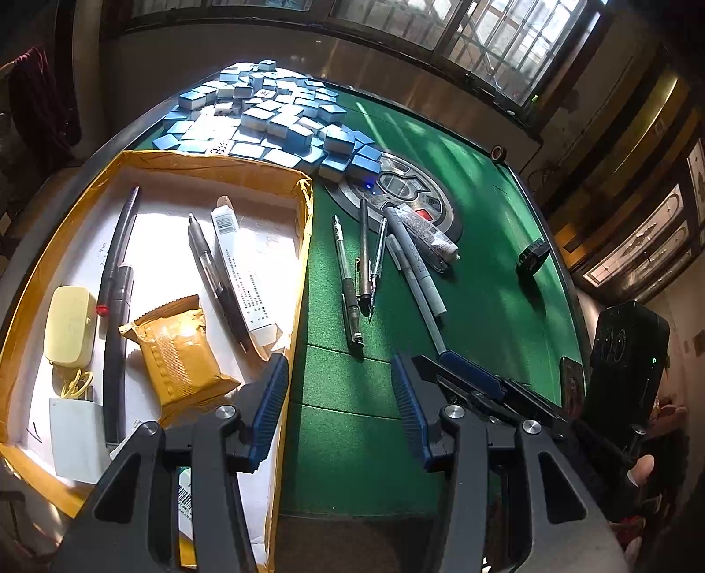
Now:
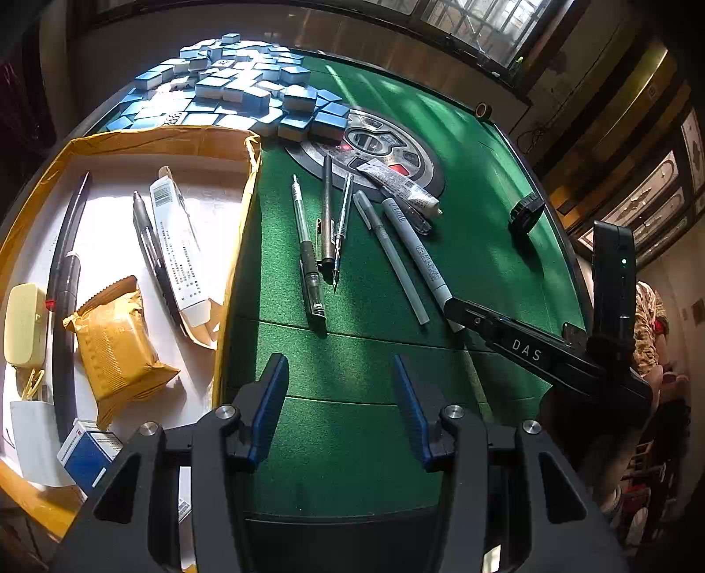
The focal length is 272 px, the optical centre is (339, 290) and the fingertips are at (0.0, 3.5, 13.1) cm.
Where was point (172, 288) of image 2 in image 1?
[242, 311]
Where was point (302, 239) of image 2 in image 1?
[345, 276]
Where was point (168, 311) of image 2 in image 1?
[229, 330]
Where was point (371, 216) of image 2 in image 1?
[401, 258]
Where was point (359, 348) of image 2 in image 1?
[389, 372]
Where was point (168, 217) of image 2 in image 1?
[233, 245]
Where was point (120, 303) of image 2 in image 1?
[184, 318]
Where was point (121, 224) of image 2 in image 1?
[175, 243]
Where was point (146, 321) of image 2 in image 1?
[208, 337]
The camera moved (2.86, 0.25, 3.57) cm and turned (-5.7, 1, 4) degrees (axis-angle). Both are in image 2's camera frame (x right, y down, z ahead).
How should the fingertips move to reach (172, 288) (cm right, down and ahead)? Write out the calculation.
Same point in image 1: (242, 311)
Lens distortion: too large to triangulate
Estimated depth ≈ 13.4 cm
Right of the camera ≈ -9.4 cm
Down from the camera ≈ -0.1 cm
Offset = (right, down, depth) − fingertips = (-9.4, -0.1, 13.4) − (0.0, 3.5, 13.1) = (-9.4, -3.6, 0.3) cm
Between the fingers? no
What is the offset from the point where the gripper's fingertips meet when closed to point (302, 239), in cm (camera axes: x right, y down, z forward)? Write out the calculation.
Same point in image 1: (345, 276)
Lens distortion: small
With the camera's turn undone = (345, 276) rotated by (5.7, -1, -4) degrees = (338, 248)
Shift in x = 338 − 302 = 36 px
Pixels from centre = 338 − 339 = -1 px
Depth = (focal length × move right − pixels from centre × move ahead) ÷ shift = (272 × 2.86 − (-1) × 3.57) ÷ 36 = (777.92 − (-3.57)) ÷ 36 = 781.49 ÷ 36 = 21.7 cm
Right of the camera = (x − centre x) × depth ÷ focal length = (302 − 339) × 21.7 ÷ 272 = -3.0 cm
Down from the camera = (y − centre y) × depth ÷ focal length = (239 − 290) × 21.7 ÷ 272 = -4.1 cm
Offset = (right, down, depth) − fingertips = (-3.0, -4.1, 21.7) − (0.0, 3.5, 13.1) = (-3.0, -7.6, 8.6) cm
Between the fingers? no
